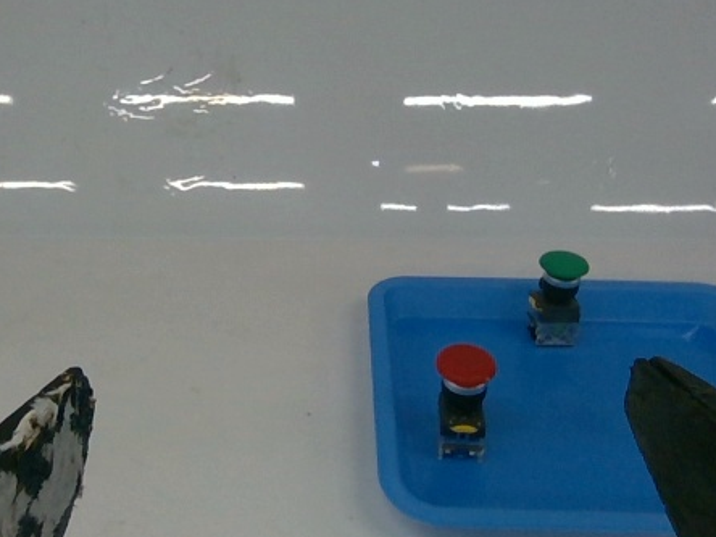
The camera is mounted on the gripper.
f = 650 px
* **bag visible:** no
